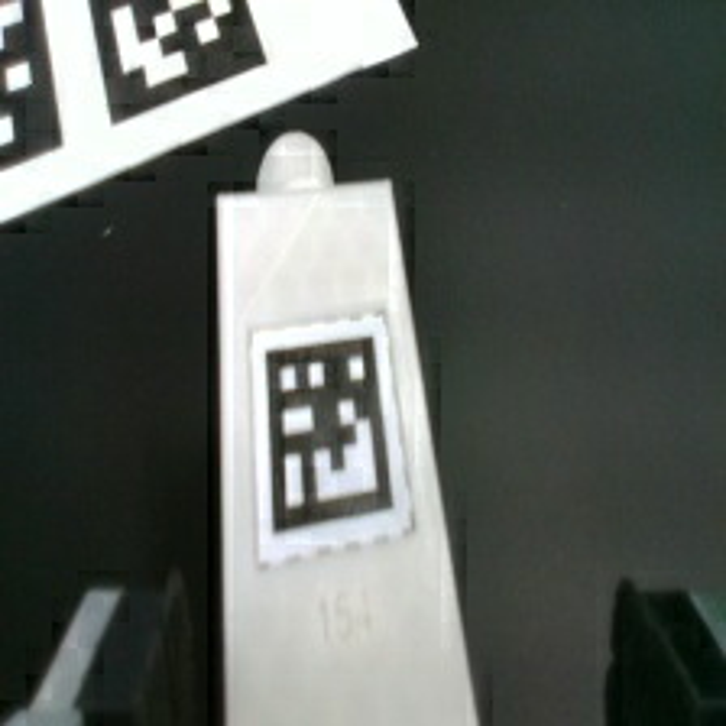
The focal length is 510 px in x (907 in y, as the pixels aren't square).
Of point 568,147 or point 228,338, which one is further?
point 568,147

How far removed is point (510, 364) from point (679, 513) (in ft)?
0.147

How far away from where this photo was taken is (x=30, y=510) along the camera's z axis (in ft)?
0.361

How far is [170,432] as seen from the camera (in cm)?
11.9

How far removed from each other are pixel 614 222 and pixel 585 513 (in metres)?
0.060

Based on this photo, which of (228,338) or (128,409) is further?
(128,409)

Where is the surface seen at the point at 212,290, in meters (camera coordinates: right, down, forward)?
(-0.041, -0.010, 0.133)

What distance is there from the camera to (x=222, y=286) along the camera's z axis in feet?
0.310

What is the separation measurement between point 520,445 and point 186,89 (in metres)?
0.114

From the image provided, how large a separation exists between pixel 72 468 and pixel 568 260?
13.3 centimetres

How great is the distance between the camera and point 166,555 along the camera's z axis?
110 mm

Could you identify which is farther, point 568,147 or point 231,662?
point 568,147

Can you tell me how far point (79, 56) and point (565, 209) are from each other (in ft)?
0.494

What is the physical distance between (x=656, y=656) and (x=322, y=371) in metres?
0.057

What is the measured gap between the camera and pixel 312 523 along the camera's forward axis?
0.081 meters

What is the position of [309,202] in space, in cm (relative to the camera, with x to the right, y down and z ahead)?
(-1.2, -1.7, 10.3)

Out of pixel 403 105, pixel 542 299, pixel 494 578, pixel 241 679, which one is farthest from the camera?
pixel 403 105

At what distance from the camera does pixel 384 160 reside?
15.6cm

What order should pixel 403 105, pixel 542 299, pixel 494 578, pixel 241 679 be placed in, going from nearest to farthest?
pixel 241 679, pixel 494 578, pixel 542 299, pixel 403 105

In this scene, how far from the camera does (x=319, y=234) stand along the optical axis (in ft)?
0.329

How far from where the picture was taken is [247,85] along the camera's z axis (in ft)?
0.525

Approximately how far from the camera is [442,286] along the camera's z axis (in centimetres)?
14.2

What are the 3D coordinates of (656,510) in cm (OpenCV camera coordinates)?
(7.1, 2.1, 12.6)
